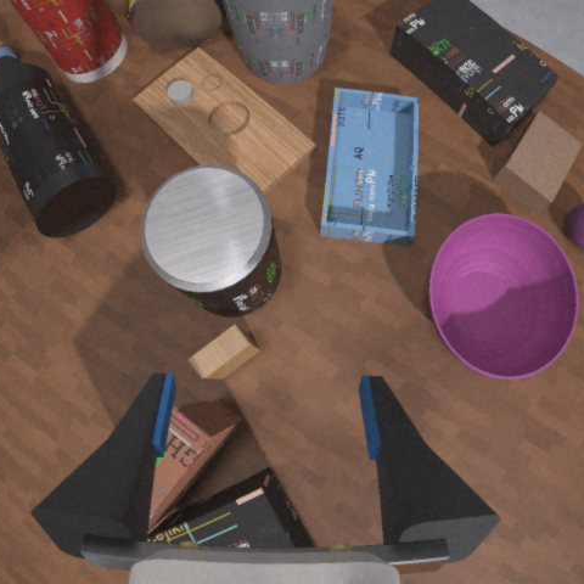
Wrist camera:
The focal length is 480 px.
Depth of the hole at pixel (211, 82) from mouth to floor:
0.3 centimeters
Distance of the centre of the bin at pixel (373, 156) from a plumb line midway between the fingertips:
17.6 centimeters
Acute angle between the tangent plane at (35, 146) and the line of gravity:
87°
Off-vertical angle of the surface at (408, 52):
0°
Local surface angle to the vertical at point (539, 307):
37°
